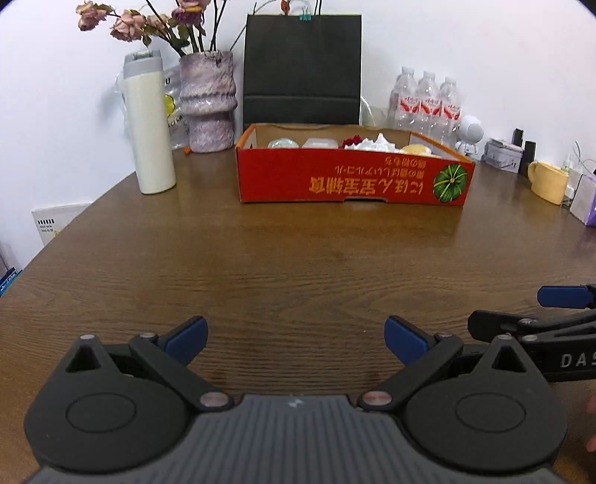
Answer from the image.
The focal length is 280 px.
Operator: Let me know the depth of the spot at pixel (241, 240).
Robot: 27.2 cm
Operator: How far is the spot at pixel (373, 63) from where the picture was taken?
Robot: 56.3 cm
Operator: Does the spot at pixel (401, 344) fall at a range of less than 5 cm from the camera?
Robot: no
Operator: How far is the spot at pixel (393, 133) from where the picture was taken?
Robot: 50.3 cm
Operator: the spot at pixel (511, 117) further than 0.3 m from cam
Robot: yes
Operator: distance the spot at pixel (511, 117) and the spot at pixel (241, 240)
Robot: 88.2 cm
